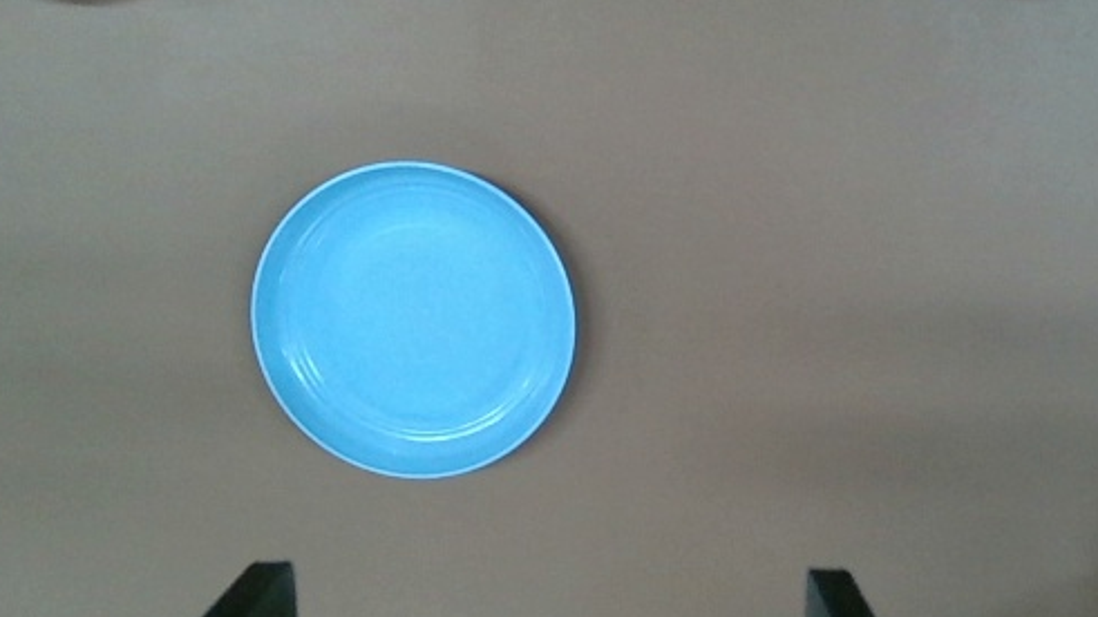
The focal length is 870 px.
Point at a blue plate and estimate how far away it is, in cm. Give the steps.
Position in the image: (414, 314)
Edge pixels: (253, 320), (573, 320)
Apparent span = 573 − 253 = 320 px
True span ≈ 19.8 cm
Depth = focal length × true span ÷ apparent span = 870 × 19.8 ÷ 320 = 53.8 cm
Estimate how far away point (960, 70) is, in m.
0.515
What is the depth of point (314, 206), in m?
0.521
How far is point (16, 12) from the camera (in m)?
0.519
